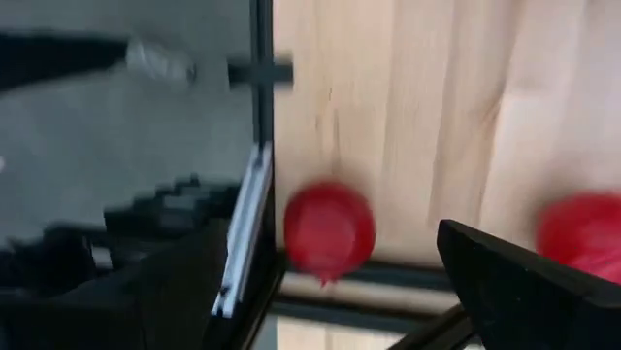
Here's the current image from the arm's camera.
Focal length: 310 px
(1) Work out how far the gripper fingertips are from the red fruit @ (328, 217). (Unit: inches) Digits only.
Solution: 5.3
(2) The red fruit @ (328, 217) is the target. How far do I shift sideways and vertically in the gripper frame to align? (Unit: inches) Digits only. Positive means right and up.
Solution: 0.2, -2.3
